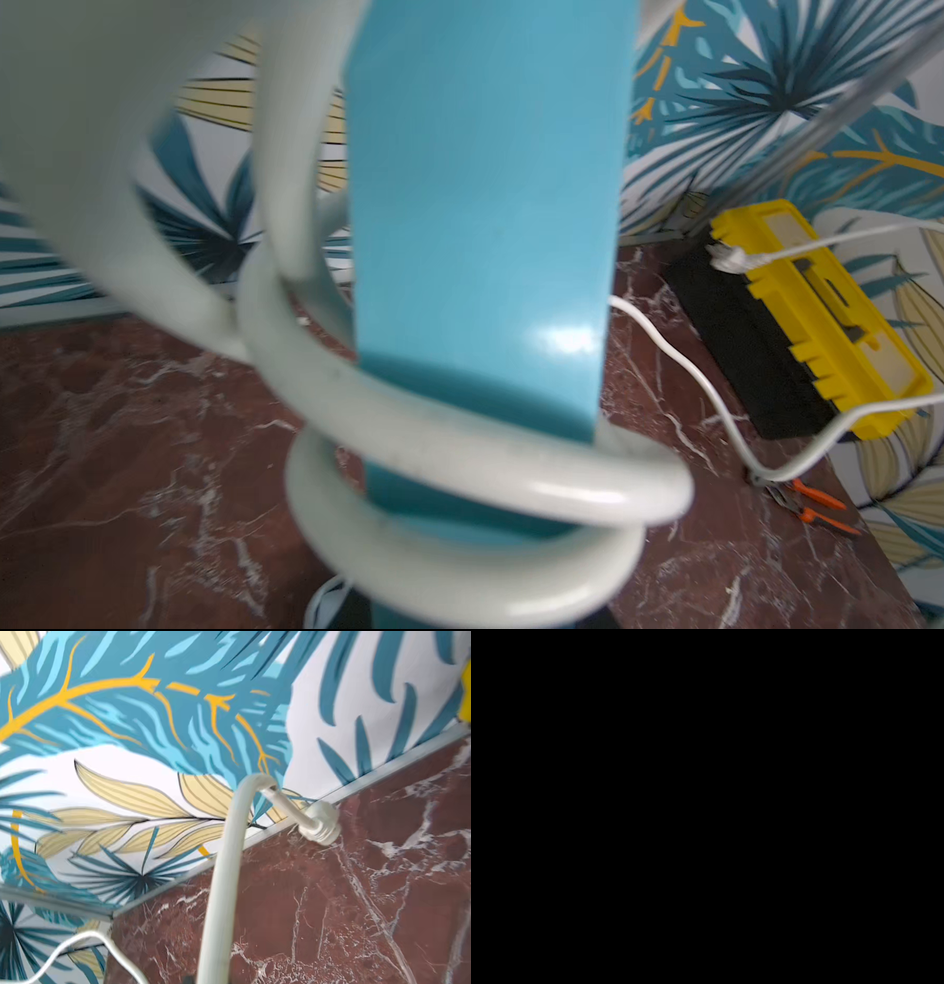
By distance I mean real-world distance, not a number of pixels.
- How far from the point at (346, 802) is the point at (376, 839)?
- 74 mm
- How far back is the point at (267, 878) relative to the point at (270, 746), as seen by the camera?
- 79 mm
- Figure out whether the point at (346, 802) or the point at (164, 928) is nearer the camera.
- the point at (346, 802)
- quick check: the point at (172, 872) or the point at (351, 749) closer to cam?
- the point at (351, 749)
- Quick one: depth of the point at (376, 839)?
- 419 mm
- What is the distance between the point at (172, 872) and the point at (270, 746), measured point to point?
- 430 mm
